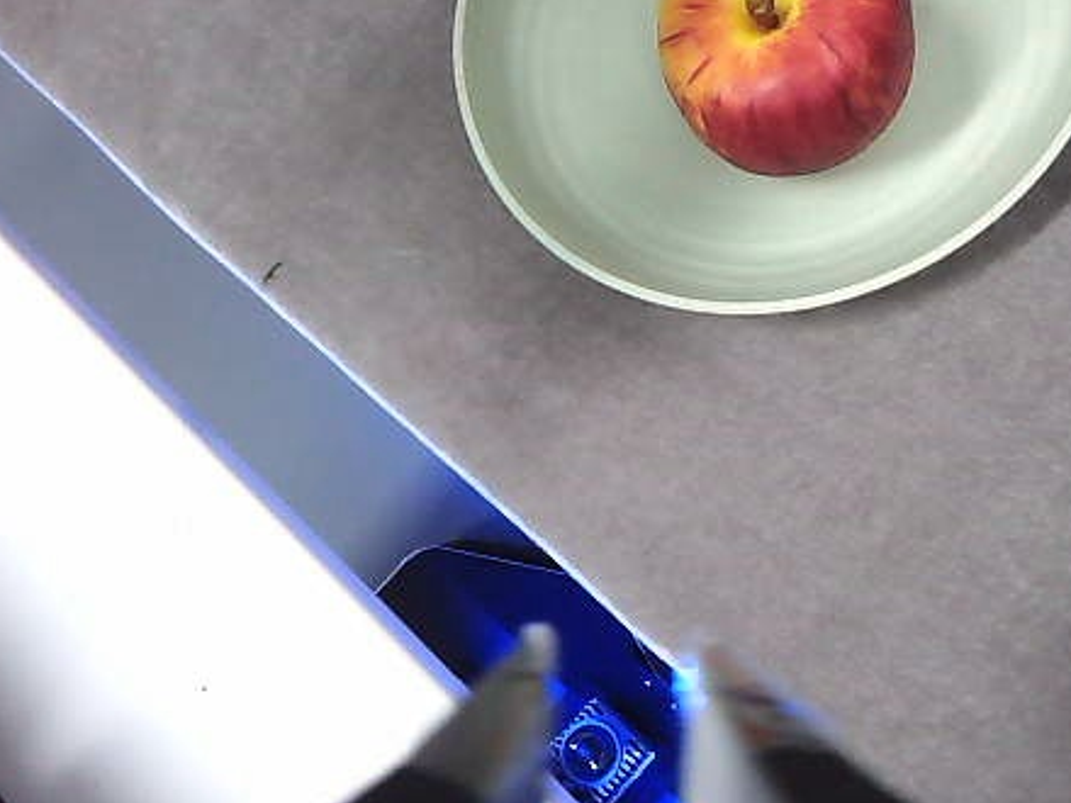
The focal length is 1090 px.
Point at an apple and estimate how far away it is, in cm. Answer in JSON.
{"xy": [787, 30], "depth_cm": 28.7}
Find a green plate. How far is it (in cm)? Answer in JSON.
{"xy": [587, 152], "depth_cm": 36.6}
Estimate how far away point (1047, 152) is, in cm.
30.7
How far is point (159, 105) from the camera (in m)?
0.41
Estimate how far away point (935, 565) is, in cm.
31.1
